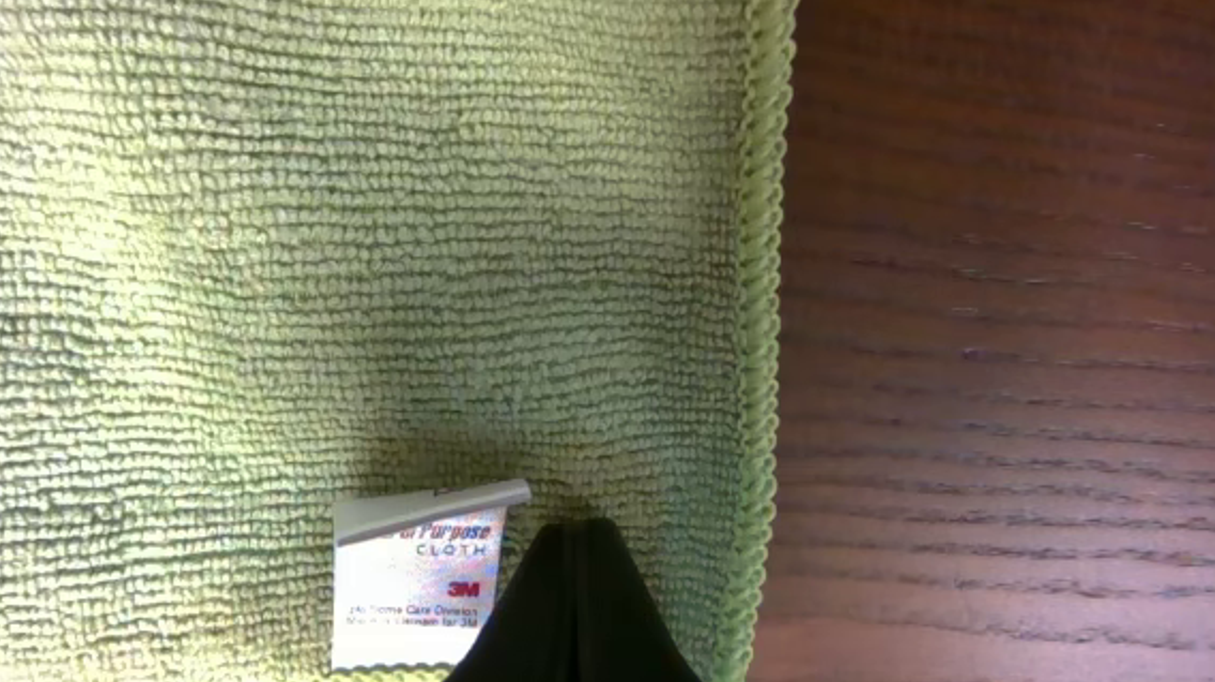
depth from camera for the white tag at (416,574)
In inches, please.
3.4
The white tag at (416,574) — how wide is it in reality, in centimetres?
2.0
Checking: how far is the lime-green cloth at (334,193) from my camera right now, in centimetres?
7.8
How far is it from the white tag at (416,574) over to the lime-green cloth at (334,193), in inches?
1.9
